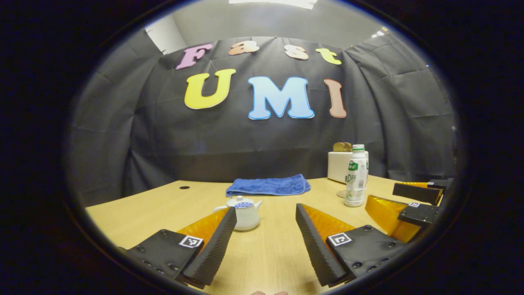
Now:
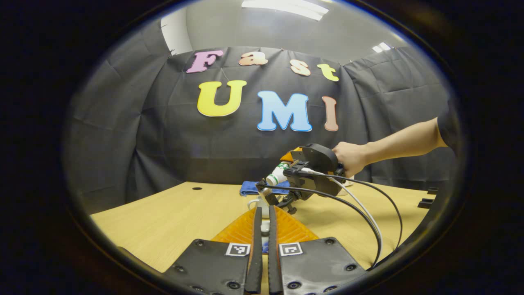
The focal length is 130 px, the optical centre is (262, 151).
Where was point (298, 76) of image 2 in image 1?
[295, 60]
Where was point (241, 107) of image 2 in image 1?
[230, 96]
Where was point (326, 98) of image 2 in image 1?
[328, 82]
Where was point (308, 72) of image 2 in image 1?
[306, 56]
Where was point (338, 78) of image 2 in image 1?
[340, 62]
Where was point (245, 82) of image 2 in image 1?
[234, 70]
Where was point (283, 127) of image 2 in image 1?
[279, 114]
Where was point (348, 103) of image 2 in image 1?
[355, 88]
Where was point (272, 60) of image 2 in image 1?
[264, 47]
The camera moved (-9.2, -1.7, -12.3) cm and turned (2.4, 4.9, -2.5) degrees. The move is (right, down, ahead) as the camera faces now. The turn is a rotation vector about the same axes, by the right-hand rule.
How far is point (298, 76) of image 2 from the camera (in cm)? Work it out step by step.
In image 1: (295, 60)
Lens distortion: too large to triangulate
Depth by eye ≈ 87.2 cm
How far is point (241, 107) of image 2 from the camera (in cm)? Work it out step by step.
In image 1: (230, 96)
Lens distortion: too large to triangulate
Depth by eye ≈ 82.4 cm
